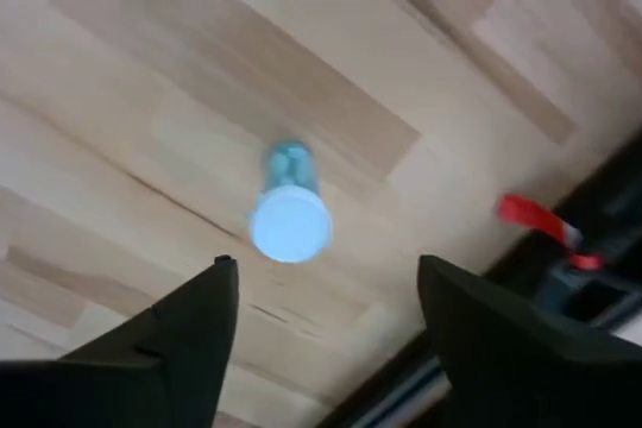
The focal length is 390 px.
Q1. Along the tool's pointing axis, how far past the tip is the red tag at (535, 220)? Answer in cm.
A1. ~8.0 cm

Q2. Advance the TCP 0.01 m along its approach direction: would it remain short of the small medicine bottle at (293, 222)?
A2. yes

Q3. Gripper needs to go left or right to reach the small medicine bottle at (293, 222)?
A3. left

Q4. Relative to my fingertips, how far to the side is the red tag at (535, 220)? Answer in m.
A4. 0.104 m right

